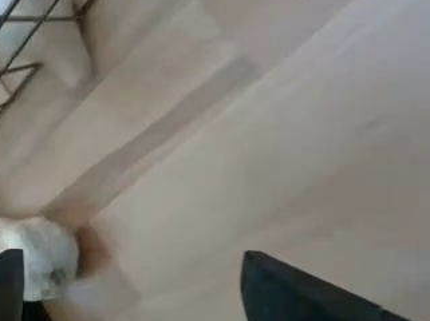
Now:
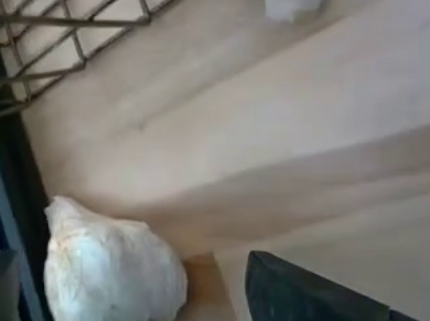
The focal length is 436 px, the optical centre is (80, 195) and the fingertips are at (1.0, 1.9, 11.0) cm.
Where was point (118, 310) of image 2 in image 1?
[33, 266]
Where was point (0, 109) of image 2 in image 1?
out of view
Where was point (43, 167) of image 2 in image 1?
out of view
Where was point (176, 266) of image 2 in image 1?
[67, 236]
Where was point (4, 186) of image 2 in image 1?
out of view
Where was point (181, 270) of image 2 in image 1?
[72, 238]
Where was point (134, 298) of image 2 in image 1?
[40, 257]
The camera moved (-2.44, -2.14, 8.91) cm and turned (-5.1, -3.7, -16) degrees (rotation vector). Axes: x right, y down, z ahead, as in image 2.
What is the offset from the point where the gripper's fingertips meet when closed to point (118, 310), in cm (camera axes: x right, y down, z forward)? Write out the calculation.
In image 1: (33, 266)
Lens distortion: small
Without the rotation = (33, 266) rotated by (5.1, 3.7, 16) degrees = (49, 215)
Shift in y = 215 - 310 = -95 px
Pixels from centre = 215 - 195 = 20 px
Depth = (focal length * move down - pixels from centre * move ahead) / shift = (436 * (-2.14) - 20 * 8.91) / (-95) = (-933.04 - 178.2) / (-95) = -1111.24 / (-95) = 11.7 cm
Right of the camera = (x - centre x) * depth / focal length = (118 - 80) * 11.7 / 436 = 1.0 cm
Down from the camera = (y - centre y) * depth / focal length = (310 - 195) * 11.7 / 436 = 3.1 cm
Offset = (right, down, depth) - fingertips = (1.0, 3.1, 11.7) - (1.0, 1.9, 11.0) = (0.0, 1.2, 0.7) cm
Between the fingers? maybe
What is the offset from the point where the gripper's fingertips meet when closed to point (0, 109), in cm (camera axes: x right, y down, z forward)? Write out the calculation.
In image 1: out of view, so can't triangulate
Estimated depth ≈ 17.0 cm
Right of the camera = (x - centre x) * depth / focal length = (0 - 80) * 17.0 / 436 = -3.1 cm
Down from the camera = (y - centre y) * depth / focal length = (109 - 195) * 17.0 / 436 = -3.4 cm
Offset = (right, down, depth) - fingertips = (-3.1, -3.4, 17.0) - (1.0, 1.9, 11.0) = (-4.1, -5.3, 6.0) cm
Between the fingers? no
